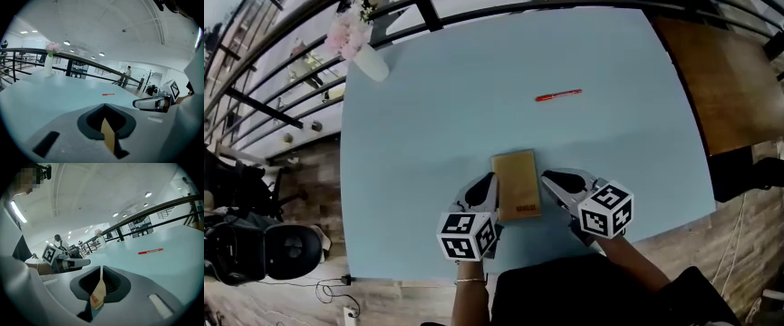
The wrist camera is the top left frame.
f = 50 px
(1) How far away from the viewer does pixel x=116, y=54 sit in feet? No need to be exact. Spell it out.
Solution: fourteen feet
(2) How much more depth does the pen at x=108, y=94 have than pixel x=139, y=107 in feet? No need to be exact. Spell it out.
Solution: one foot
(3) Looking at this photo, what's the depth of pixel x=120, y=63 in feet? No need to be exact. Spell it out.
Solution: fifteen feet
(4) How much distance separates the camera from pixel x=123, y=39 in feet? No need to be exact. Spell it out.
Solution: nine feet
(5) Estimate the distance between the camera and pixel x=92, y=44. In feet, please. No need to be exact. Spell it out.
Solution: fourteen feet
(6) Please determine whether pixel x=128, y=41 is closer to the camera than pixel x=144, y=106. (yes/no)
Solution: no
